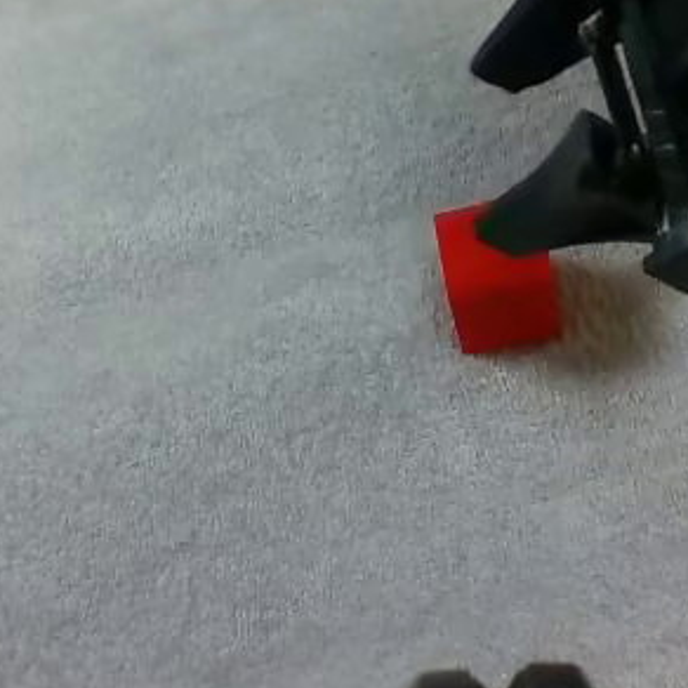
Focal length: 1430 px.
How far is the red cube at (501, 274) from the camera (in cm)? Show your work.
Real size ≈ 3.8 cm
Opposite edges: (445, 286), (551, 265)
Size in pixels = sqrt((551 - 445)^2 + (286 - 265)^2) = 108 px
Depth = focal length * real size / size in pixels = 1430 * 3.8 / 108 = 50.3 cm
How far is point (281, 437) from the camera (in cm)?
53.1
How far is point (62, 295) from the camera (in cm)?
59.1
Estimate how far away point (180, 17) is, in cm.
67.9
